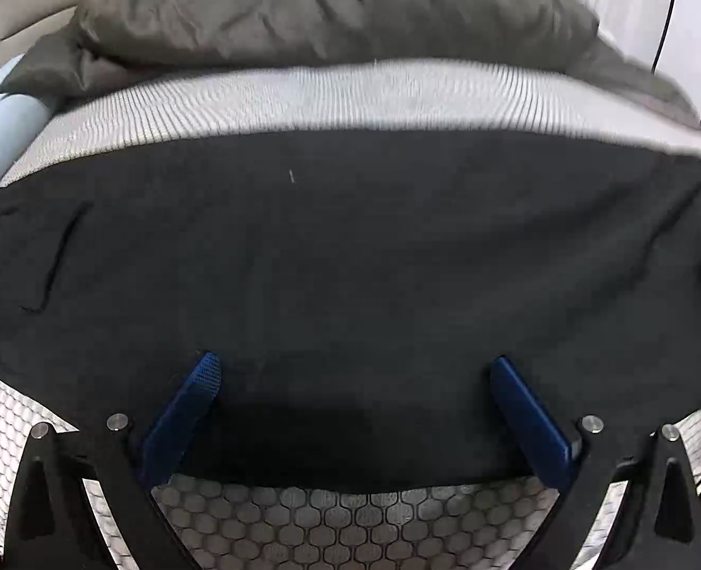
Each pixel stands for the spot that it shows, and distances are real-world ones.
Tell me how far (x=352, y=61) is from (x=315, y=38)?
69mm

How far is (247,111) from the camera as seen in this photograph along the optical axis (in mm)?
332

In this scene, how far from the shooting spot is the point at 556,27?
1.221 feet

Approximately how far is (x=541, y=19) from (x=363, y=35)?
33.6 cm

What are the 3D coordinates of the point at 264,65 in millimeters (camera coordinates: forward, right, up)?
(405, -134, 332)

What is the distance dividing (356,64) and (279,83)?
0.128m

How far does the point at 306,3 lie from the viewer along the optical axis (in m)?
0.354

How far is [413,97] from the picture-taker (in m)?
0.362

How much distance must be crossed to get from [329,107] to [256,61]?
19.0 centimetres

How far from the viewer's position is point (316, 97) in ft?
1.160

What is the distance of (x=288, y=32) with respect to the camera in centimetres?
37.3

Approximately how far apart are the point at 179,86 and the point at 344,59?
0.847 feet

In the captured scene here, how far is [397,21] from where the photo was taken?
0.367m

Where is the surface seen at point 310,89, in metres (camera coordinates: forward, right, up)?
(0.367, -0.052, 0.251)

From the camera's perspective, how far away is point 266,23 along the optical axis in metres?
0.366

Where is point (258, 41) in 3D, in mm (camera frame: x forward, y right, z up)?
(378, -141, 363)

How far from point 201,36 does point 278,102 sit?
0.721 ft

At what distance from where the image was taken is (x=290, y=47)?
38.8cm
